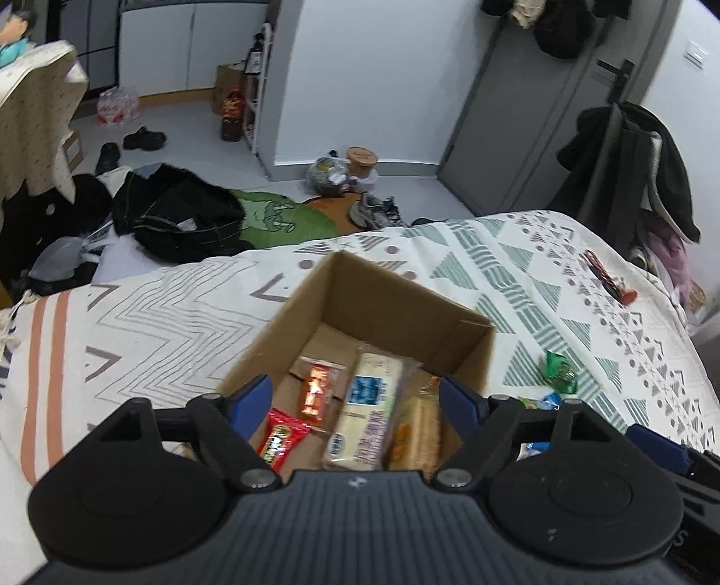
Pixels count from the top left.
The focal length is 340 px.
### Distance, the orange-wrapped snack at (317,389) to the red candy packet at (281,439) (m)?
0.05

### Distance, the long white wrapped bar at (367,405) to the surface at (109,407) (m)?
0.23

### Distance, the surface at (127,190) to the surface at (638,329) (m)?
1.35

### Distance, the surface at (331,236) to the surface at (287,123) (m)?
0.51

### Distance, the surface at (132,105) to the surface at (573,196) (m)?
2.28

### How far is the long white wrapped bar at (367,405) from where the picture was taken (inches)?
10

